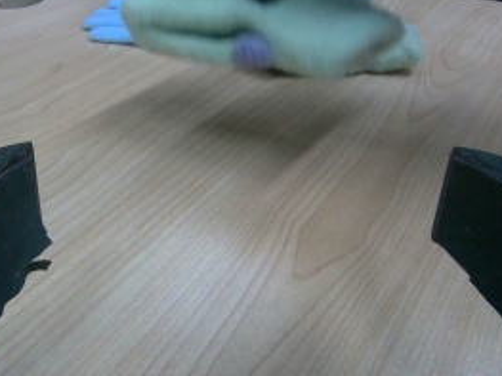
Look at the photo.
What's the grasp width for the small purple knitted bobble? Answer in a sentence. -> The small purple knitted bobble is roughly 1.6 cm across.
